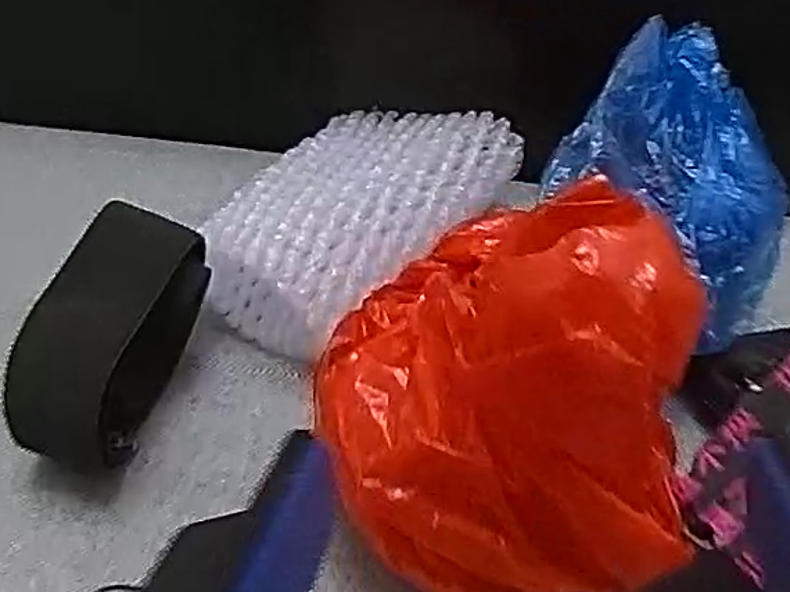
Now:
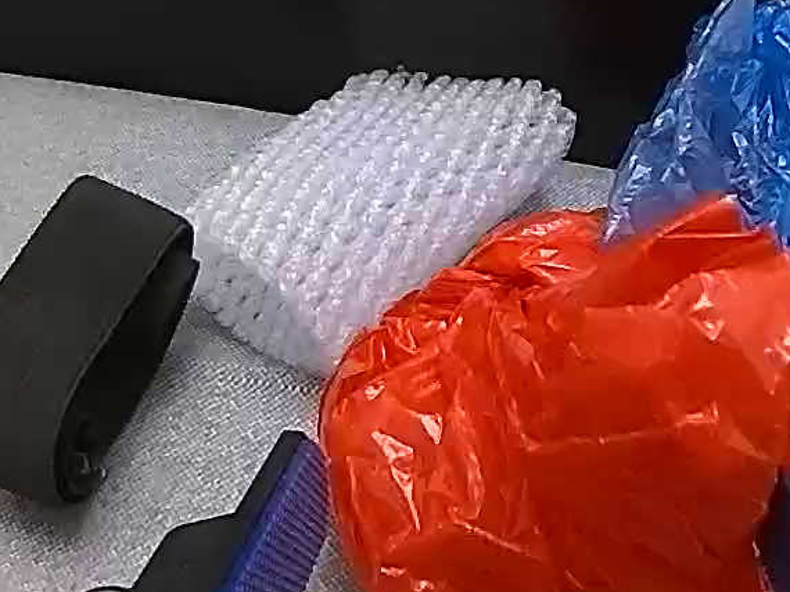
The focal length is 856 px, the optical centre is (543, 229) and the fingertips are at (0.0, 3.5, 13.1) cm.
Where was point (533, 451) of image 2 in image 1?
[469, 373]
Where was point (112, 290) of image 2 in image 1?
[140, 290]
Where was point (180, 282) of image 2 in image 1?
[196, 285]
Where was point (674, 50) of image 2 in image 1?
[610, 79]
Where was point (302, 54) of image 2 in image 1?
[289, 97]
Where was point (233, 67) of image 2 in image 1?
[228, 111]
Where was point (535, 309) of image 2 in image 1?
[475, 276]
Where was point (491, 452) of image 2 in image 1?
[445, 386]
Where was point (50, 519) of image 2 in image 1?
[91, 484]
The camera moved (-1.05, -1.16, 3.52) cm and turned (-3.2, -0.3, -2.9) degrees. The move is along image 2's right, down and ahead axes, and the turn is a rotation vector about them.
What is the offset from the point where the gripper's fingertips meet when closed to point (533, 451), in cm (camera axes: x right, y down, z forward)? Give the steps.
Match in image 1: (469, 373)
Lens distortion: small
Corrected for the turn = (469, 373) rotated by (3.2, 0.3, 2.9) degrees = (468, 320)
Shift in y = 320 - 451 = -131 px
Pixels from centre = 320 - 229 = 91 px
Depth = (focal length * move down - pixels from centre * move ahead) / shift = (856 * (-1.16) - 91 * 3.52) / (-131) = (-992.96 - 320.32) / (-131) = -1313.28 / (-131) = 10.0 cm
Right of the camera = (x - centre x) * depth / focal length = (533 - 543) * 10.0 / 856 = -0.1 cm
Down from the camera = (y - centre y) * depth / focal length = (451 - 229) * 10.0 / 856 = 2.6 cm
Offset = (right, down, depth) - fingertips = (-0.1, 2.6, 10.0) - (0.0, 3.5, 13.1) = (-0.1, -0.9, -3.1) cm
Between the fingers? maybe
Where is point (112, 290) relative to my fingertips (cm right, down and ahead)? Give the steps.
Match in image 1: (140, 290)
Lens distortion: noticeable, but triangulation still works here
Corrected for the turn = (140, 290) rotated by (3.2, 0.3, 2.9) degrees = (145, 222)
Shift in y = 222 - 290 = -68 px
Pixels from centre = 222 - 229 = -7 px
Depth = (focal length * move down - pixels from centre * move ahead) / shift = (856 * (-1.16) - (-7) * 3.52) / (-68) = (-992.96 - (-24.64)) / (-68) = -968.32 / (-68) = 14.2 cm
Right of the camera: about -7.9 cm
Down from the camera: about 1.1 cm
Offset = (right, down, depth) - fingertips = (-7.9, 1.1, 14.2) - (0.0, 3.5, 13.1) = (-7.9, -2.4, 1.1) cm
Between the fingers? no
